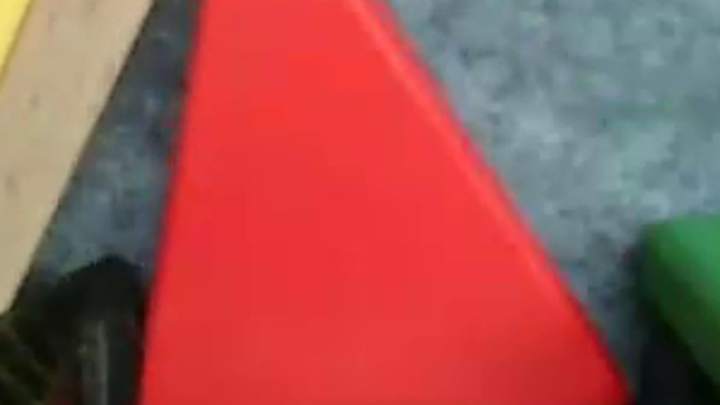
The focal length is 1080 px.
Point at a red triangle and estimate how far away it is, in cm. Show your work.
Location: (369, 343)
Edge pixels: (165, 229), (573, 301)
Apparent size = √((573 − 165)² + (301 − 229)²) = 414 px
Actual size ≈ 3.9 cm
Depth = focal length × actual size ÷ apparent size = 1080 × 3.9 ÷ 414 = 10.2 cm
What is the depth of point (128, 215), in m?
0.11
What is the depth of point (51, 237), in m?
0.11
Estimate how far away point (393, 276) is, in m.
0.10
